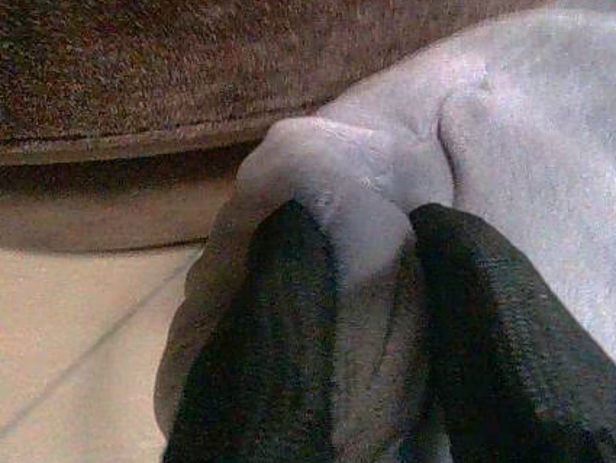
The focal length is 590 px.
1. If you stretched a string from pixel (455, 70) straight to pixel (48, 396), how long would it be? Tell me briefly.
Just about 31.6 centimetres.
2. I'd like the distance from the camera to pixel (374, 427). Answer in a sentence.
It's about 8.4 centimetres away.
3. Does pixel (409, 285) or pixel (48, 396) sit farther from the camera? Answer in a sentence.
That's pixel (48, 396).
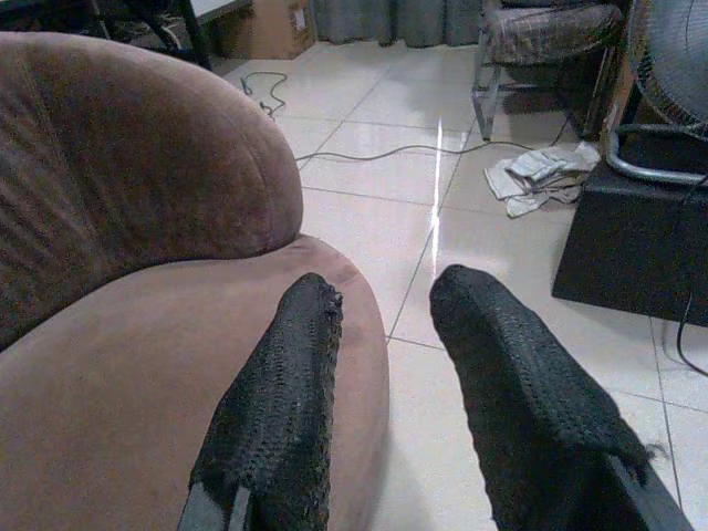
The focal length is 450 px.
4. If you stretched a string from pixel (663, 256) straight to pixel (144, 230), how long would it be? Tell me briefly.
Just about 95.0 centimetres.
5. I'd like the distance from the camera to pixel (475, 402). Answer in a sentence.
It's about 7.8 centimetres away.
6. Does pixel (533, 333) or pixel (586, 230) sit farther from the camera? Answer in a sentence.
That's pixel (586, 230).
